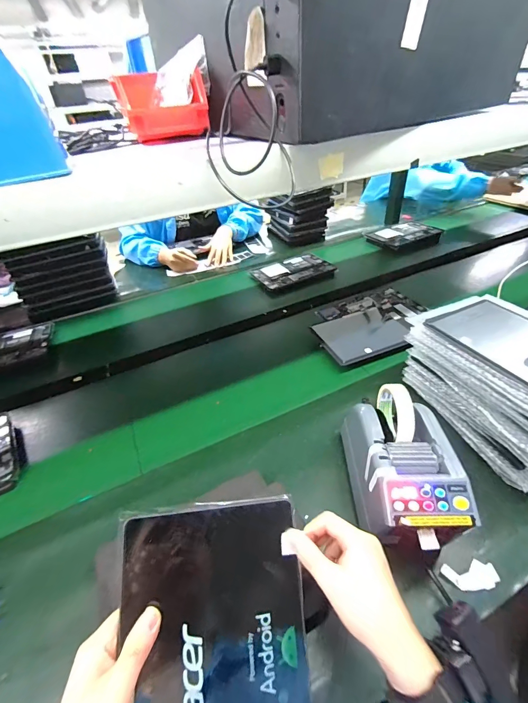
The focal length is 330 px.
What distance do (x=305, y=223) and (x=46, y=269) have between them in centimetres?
87.5

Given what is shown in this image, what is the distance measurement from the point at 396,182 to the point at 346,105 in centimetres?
107.5

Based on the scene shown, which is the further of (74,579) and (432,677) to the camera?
(74,579)

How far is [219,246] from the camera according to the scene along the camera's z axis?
1218 mm

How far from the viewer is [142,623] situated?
28.4cm

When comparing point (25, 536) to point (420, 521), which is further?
point (25, 536)

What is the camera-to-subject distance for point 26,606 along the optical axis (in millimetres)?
436

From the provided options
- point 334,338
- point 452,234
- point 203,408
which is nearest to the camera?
point 203,408

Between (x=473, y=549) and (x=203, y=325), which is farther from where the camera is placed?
(x=203, y=325)

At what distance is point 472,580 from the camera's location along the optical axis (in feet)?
1.422

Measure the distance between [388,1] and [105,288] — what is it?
952 millimetres

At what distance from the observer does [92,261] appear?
96.1cm

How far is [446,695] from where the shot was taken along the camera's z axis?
261 mm

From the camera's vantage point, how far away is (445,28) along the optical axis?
0.367 meters

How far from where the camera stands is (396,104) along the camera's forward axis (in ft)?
1.245

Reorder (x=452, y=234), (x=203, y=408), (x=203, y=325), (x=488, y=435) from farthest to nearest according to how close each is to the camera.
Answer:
(x=452, y=234) → (x=203, y=325) → (x=203, y=408) → (x=488, y=435)

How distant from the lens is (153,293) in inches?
43.94

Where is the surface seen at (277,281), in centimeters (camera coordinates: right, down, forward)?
(4.4, -22.7, 106.1)

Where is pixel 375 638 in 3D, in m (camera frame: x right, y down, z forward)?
(0.096, 0.247, 0.282)

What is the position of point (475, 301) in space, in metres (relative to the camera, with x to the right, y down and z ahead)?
(0.411, -0.098, 0.638)

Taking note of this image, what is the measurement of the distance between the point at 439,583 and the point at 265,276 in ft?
2.920

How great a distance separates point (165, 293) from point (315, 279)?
505 mm

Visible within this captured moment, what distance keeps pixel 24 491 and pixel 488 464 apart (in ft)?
2.627
